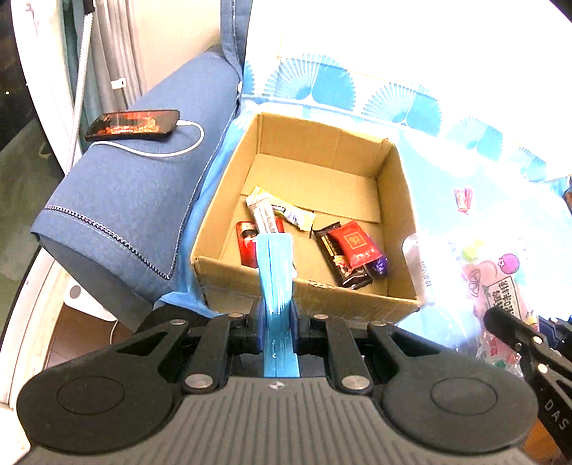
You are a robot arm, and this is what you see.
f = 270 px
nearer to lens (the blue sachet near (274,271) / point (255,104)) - The blue sachet near (274,271)
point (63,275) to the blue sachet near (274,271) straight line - 106.1 cm
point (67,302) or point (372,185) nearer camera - Point (372,185)
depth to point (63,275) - 78.5 cm
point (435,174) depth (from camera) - 61.3 cm
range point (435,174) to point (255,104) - 53.7 cm
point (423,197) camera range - 55.5 cm
